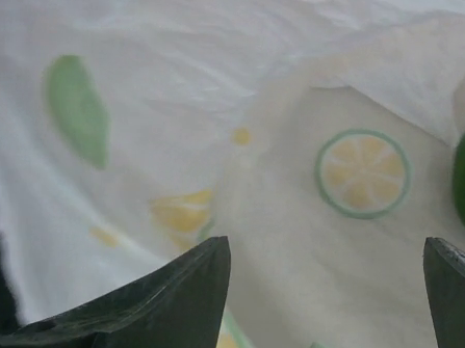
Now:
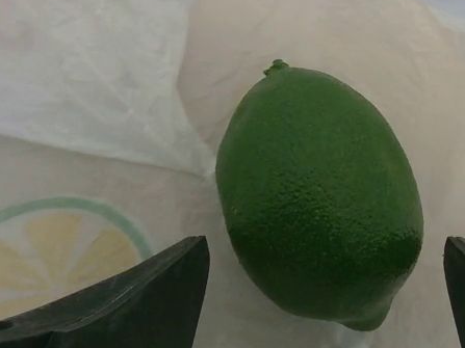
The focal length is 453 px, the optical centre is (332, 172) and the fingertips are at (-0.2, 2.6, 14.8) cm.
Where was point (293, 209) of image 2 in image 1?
out of view
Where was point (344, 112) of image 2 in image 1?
out of view
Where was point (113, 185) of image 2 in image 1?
[403, 134]
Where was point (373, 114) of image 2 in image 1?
out of view
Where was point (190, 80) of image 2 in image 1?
[463, 92]
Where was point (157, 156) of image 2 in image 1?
[430, 127]
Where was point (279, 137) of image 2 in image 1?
out of view
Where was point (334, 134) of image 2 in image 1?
out of view
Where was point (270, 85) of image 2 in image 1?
out of view
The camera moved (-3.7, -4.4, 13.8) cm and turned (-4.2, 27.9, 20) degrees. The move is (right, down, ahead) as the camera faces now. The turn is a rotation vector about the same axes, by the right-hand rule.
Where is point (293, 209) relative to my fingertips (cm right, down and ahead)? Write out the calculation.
Match in image 1: out of view, so can't triangulate
Estimated depth ≈ 12.8 cm
Right of the camera = (x - centre x) × depth / focal length = (293 - 332) × 12.8 / 453 = -1.1 cm
Down from the camera = (y - centre y) × depth / focal length = (209 - 172) × 12.8 / 453 = 1.0 cm
Offset = (right, down, depth) - fingertips = (-1.1, 1.0, 12.8) - (-0.2, 2.6, 14.8) = (-0.9, -1.6, -2.0) cm
Between the fingers? no
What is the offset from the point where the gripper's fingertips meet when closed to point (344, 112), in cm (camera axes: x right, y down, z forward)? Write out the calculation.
Match in image 1: out of view, so can't triangulate
Estimated depth ≈ 14.3 cm
Right of the camera = (x - centre x) × depth / focal length = (344 - 332) × 14.3 / 453 = 0.4 cm
Down from the camera = (y - centre y) × depth / focal length = (112 - 172) × 14.3 / 453 = -1.9 cm
Offset = (right, down, depth) - fingertips = (0.4, -1.9, 14.3) - (-0.2, 2.6, 14.8) = (0.6, -4.5, -0.5) cm
Between the fingers? no
